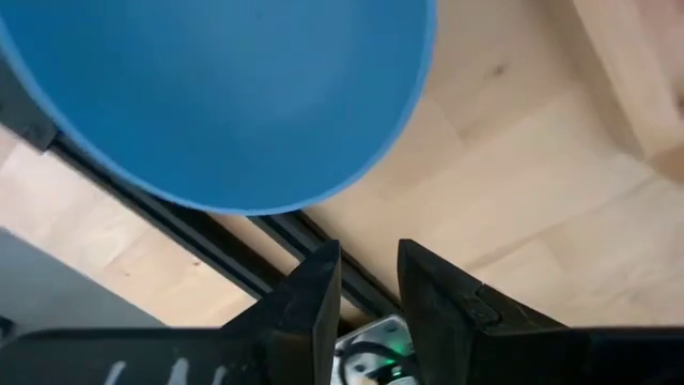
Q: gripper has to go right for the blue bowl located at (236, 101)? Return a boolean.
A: False
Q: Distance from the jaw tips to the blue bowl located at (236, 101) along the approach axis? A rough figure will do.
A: About 8 cm
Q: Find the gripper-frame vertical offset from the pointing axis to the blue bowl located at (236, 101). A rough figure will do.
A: Up by 4 cm
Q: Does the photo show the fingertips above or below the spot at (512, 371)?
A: Above
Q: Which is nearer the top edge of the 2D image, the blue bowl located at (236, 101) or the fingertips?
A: The blue bowl located at (236, 101)
